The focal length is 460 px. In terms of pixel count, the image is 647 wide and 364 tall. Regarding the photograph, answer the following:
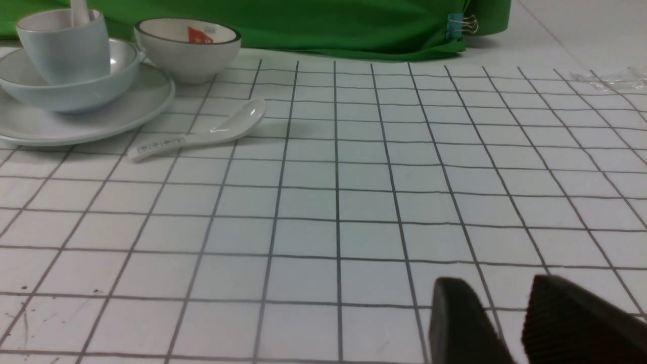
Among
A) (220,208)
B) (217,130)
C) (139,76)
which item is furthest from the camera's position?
(139,76)

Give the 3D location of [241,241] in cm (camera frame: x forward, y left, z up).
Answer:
(32.1, 6.4, -3.6)

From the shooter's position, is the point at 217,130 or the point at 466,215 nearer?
the point at 466,215

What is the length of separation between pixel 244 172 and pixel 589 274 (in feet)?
0.88

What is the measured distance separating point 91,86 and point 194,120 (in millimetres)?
92

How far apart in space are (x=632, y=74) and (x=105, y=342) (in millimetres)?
637

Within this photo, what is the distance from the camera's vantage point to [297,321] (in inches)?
10.69

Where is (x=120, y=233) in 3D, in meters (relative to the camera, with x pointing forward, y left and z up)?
(0.323, 0.149, -0.030)

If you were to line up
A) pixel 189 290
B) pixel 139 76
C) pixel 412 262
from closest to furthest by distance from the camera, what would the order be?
pixel 189 290 → pixel 412 262 → pixel 139 76

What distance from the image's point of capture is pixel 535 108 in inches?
19.53

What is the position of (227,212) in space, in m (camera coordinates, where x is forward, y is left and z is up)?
(0.345, 0.079, -0.017)

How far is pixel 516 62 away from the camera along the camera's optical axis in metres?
0.60

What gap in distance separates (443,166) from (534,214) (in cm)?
8.6

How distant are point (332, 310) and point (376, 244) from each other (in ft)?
0.21

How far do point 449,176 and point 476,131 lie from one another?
0.288ft

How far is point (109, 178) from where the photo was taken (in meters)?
0.37

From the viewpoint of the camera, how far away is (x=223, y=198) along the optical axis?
14.07 inches

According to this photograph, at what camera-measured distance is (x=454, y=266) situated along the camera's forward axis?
1.022ft

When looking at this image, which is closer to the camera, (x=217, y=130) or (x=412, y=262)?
(x=412, y=262)

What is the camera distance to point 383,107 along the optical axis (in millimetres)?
487

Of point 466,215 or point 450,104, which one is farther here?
point 450,104

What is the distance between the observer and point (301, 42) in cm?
60.1

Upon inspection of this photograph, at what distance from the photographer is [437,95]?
513mm
